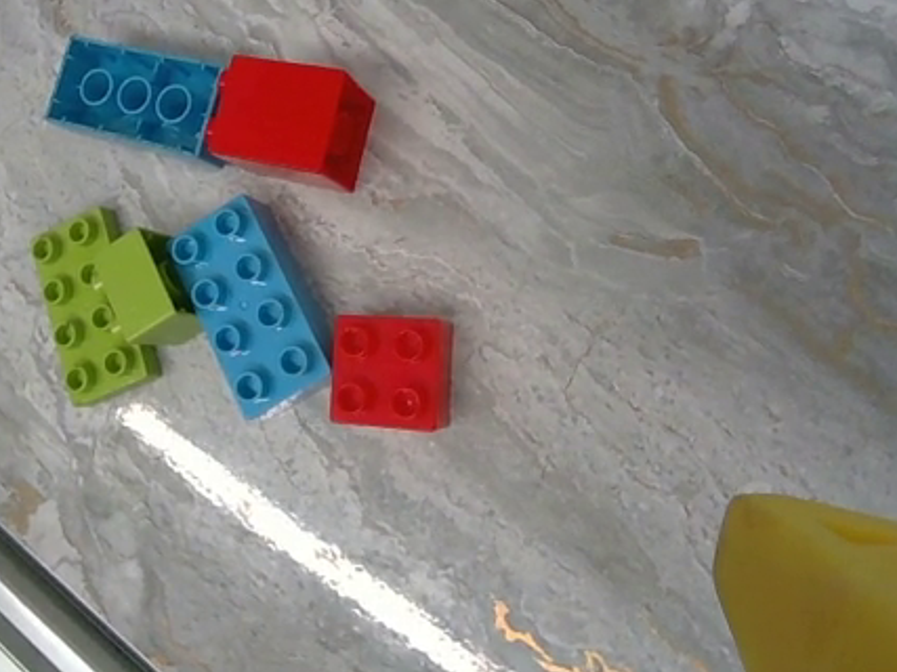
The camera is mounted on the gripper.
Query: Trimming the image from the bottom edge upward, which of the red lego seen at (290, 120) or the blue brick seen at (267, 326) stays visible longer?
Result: the red lego
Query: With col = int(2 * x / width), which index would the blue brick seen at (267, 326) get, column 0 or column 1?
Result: column 0
